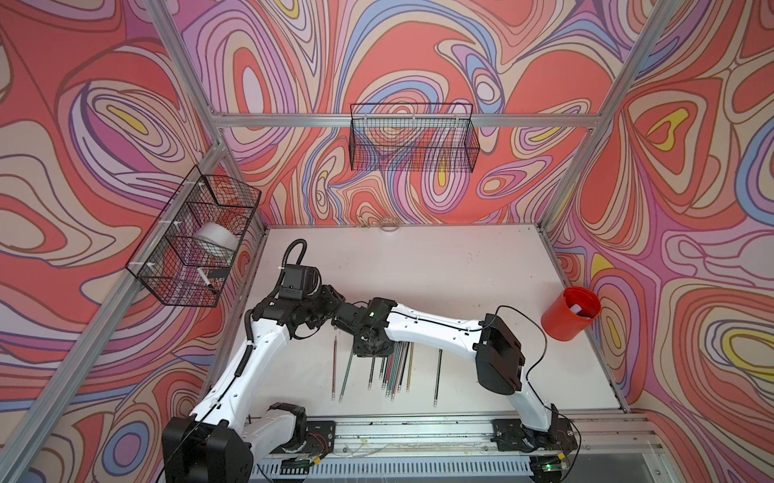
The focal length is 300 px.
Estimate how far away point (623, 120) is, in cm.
84.9
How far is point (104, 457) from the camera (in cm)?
57.2
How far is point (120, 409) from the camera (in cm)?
61.0
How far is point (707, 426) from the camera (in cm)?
63.1
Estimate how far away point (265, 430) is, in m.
0.542
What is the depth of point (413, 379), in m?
0.847
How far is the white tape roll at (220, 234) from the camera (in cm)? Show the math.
Physical span ~ 10.8 cm
Opposite edges: (200, 226), (239, 243)
Span in the image = sqrt((239 - 200)**2 + (243 - 226)**2) = 43 px
Depth = focal length * physical span / span in the image = 300 * 10.8 / 43 = 75.3 cm
